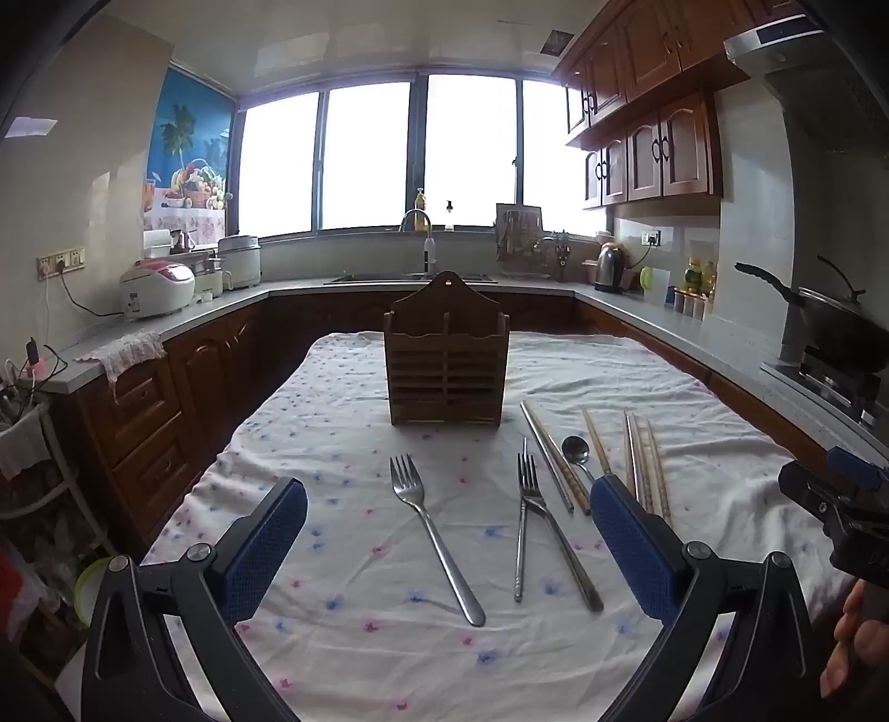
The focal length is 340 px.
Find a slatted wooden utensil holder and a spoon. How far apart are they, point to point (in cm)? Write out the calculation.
Slatted wooden utensil holder: pixel (445, 366), depth ≈ 39.2 cm
Spoon: pixel (577, 451), depth ≈ 34.9 cm
Difference across the image ≈ 17.1 cm
Depth difference = 39.2 - 34.9 = 4.3 cm
Straight-line distance = sqrt(difference across the image^2 + depth difference^2) = sqrt(17.1^2 + 4.3^2) = 17.6 cm
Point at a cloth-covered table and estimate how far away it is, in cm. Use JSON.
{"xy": [345, 655], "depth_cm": 14.8}
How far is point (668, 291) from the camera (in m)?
1.283
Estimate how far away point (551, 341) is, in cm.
74.3
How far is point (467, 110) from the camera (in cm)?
166.7
